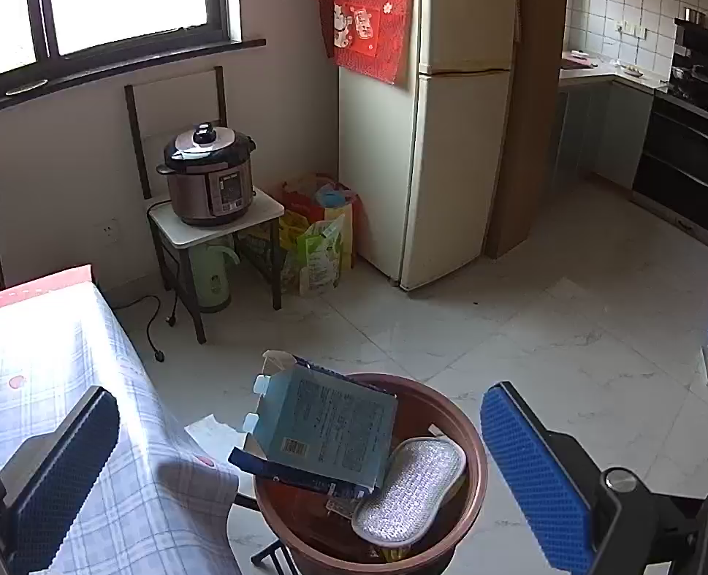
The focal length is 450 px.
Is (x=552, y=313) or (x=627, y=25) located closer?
(x=552, y=313)

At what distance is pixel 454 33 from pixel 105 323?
1.275m

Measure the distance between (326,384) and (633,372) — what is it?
151.5 centimetres

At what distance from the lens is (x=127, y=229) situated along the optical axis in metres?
1.537

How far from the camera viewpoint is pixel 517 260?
6.665 ft

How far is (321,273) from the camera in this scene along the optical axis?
1.748 m

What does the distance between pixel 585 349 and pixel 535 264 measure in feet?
1.807

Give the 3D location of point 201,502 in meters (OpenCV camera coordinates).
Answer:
(-0.149, 0.223, 0.404)

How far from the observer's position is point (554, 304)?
1.783 metres

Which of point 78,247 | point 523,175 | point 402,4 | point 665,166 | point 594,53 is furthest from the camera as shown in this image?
point 594,53

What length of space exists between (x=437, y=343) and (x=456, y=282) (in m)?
0.386

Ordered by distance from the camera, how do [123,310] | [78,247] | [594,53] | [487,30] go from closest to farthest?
[487,30], [78,247], [123,310], [594,53]

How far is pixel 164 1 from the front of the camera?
4.282 ft

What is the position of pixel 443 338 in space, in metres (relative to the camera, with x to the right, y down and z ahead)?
(0.327, 0.187, 1.620)

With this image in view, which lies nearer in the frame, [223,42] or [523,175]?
[223,42]

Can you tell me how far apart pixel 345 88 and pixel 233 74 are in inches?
16.71

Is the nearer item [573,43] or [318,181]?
[318,181]

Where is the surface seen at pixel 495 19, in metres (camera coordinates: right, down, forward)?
(0.514, -0.898, 1.293)

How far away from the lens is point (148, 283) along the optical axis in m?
1.700

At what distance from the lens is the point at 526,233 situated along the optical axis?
2.121 m

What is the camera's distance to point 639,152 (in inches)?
96.47

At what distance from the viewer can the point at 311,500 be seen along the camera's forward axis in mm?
517

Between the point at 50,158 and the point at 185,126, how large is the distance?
0.509 meters
